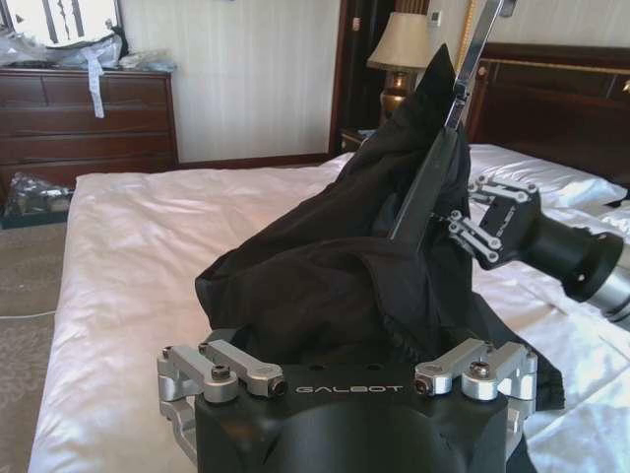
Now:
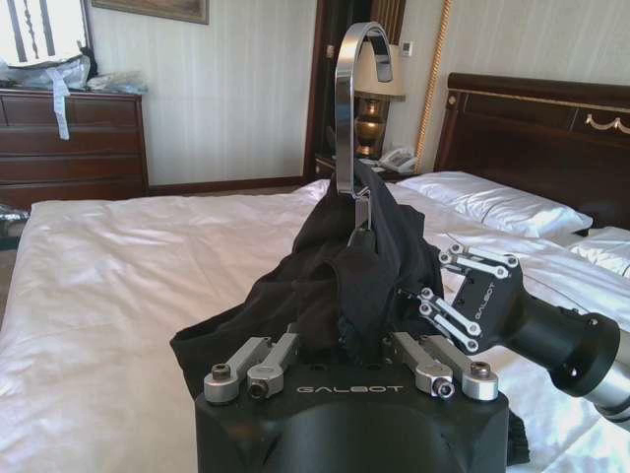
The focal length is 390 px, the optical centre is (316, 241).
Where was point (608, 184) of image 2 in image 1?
out of view
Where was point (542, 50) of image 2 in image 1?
[580, 14]
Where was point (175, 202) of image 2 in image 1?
[208, 175]
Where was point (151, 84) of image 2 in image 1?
[179, 61]
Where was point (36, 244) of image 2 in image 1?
[85, 212]
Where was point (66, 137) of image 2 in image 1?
[101, 115]
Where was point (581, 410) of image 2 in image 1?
[603, 363]
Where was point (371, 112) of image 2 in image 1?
[398, 86]
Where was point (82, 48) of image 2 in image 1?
[113, 27]
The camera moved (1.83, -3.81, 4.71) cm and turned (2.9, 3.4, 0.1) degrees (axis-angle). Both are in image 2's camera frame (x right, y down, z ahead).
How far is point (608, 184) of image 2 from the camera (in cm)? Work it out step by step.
Same point in image 1: out of view, so can't triangulate
Depth by eye ≈ 166.0 cm
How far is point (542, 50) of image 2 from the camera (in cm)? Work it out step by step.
Same point in image 1: (580, 14)
Lens distortion: small
Corrected for the turn = (580, 14) rotated by (-2.9, -3.4, -0.1) degrees = (541, 47)
Parallax in y = 47 − 50 = -3 px, too small to triangulate
Depth by eye ≈ 186.7 cm
